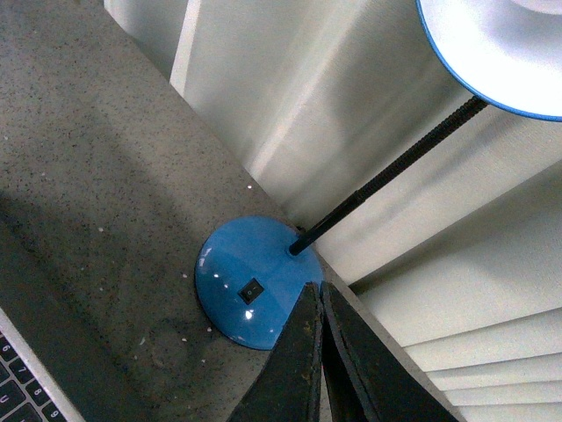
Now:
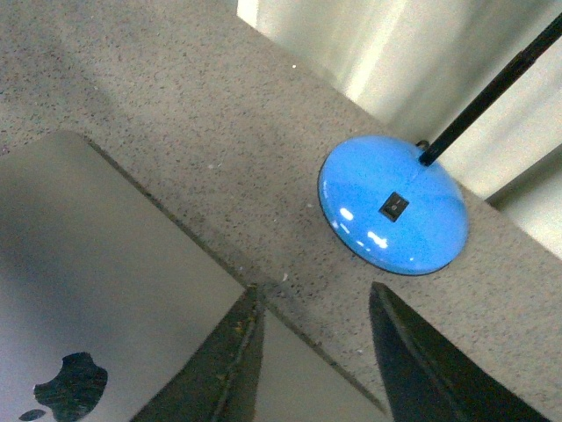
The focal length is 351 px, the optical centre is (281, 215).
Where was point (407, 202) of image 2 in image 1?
[263, 288]
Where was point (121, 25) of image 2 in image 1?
[50, 77]
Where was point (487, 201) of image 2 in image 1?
[351, 287]
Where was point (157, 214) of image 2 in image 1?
[34, 272]
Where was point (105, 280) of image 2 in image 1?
out of view
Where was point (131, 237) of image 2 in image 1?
[0, 293]
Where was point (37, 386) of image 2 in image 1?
out of view
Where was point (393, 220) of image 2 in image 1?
[248, 302]
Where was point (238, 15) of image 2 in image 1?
[170, 82]
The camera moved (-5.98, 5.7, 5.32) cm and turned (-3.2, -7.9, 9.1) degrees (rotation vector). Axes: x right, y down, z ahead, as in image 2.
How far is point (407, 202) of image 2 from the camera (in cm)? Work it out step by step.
Same point in image 1: (263, 288)
Lens distortion: small
Corrected for the turn = (263, 288) rotated by (3.2, 7.9, -9.1) degrees = (321, 266)
Parallax in x = 321 - 407 = -86 px
Pixels from centre = 321 - 281 = 40 px
Depth = (focal length * move right - pixels from centre * move ahead) / parallax = (351 * (-5.98) - 40 * 5.32) / (-86) = (-2098.98 - 212.8) / (-86) = -2311.78 / (-86) = 26.9 cm
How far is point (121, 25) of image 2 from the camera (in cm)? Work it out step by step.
Same point in image 1: (50, 77)
Lens distortion: small
Corrected for the turn = (50, 77) rotated by (3.2, 7.9, -9.1) degrees = (91, 99)
Parallax in y = 99 - 25 = 74 px
Pixels from centre = 99 - 215 = -116 px
Depth = (focal length * move down - pixels from centre * move ahead) / parallax = (351 * 5.7 - (-116) * 5.32) / 74 = (2000.7 - (-617.12)) / 74 = 2617.82 / 74 = 35.4 cm
